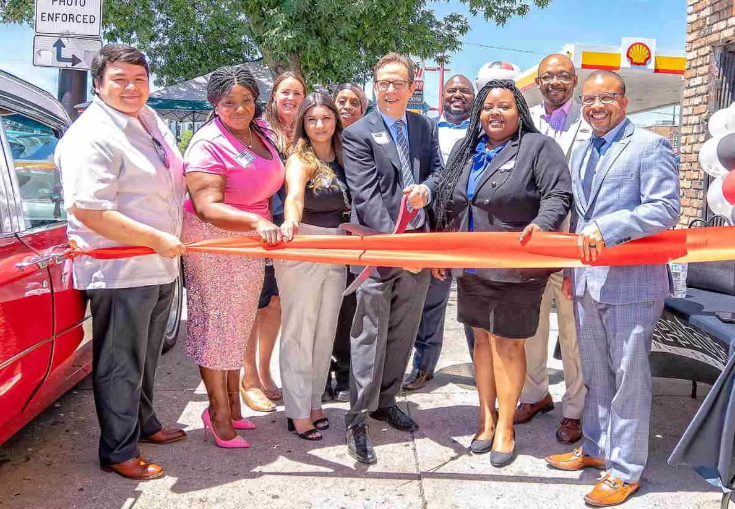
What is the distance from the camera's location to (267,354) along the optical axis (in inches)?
177

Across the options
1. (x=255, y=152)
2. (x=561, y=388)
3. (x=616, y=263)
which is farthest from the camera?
(x=561, y=388)

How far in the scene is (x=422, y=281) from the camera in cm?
376

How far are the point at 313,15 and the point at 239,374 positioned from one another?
9185mm

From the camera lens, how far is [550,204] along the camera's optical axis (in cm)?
320

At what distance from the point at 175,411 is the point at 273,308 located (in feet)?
3.01

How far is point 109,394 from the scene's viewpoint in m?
3.20

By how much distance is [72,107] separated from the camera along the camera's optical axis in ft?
19.5

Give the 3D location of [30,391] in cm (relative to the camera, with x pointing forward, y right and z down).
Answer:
(300, -154, 63)

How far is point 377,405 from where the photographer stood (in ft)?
12.4

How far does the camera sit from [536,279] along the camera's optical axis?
10.9ft

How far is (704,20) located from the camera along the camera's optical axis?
22.7 ft

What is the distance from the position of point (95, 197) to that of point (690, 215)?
20.5 feet

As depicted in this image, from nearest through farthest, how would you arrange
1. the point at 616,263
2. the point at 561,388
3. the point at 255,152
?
the point at 616,263
the point at 255,152
the point at 561,388

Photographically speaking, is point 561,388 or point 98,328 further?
point 561,388

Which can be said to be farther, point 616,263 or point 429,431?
point 429,431

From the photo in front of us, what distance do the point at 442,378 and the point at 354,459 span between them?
1.58 m

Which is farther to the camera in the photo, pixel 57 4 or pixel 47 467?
pixel 57 4

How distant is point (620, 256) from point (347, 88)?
2146 millimetres

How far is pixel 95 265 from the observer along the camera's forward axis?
312cm

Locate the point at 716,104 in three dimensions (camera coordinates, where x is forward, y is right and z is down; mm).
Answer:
(6758, 3596, -1551)

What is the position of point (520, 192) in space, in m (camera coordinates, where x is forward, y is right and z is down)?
(3.27, 0.76, -0.31)

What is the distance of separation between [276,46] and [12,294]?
952cm
